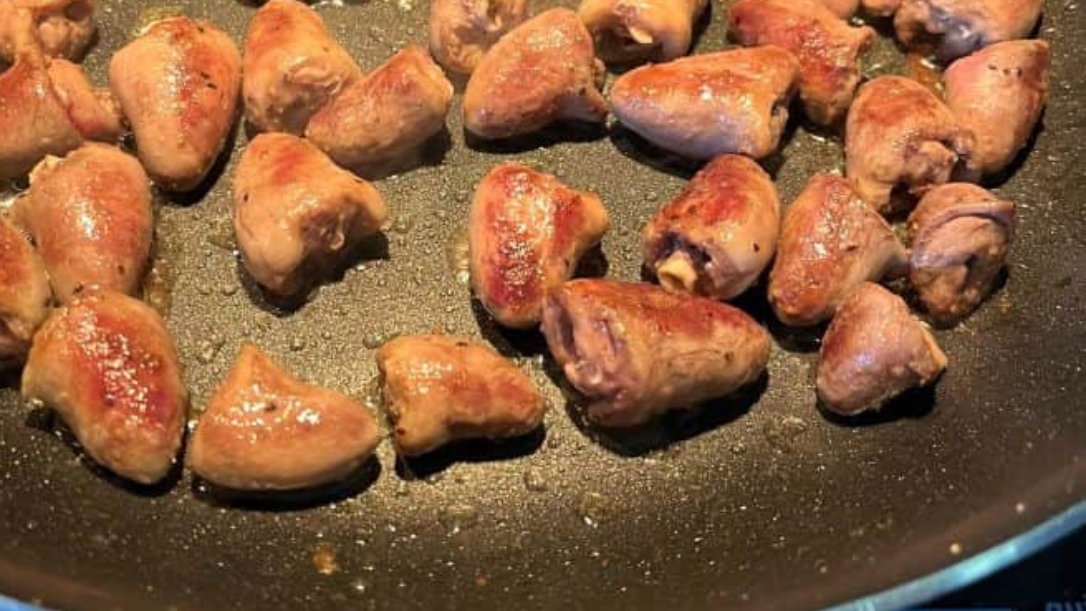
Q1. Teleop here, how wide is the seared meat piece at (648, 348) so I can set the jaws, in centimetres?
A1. Around 2.4 centimeters across.

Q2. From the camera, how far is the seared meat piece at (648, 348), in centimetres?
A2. I'd estimate 33.4 centimeters.

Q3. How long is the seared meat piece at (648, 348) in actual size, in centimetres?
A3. I make the seared meat piece at (648, 348) about 3.8 centimeters.

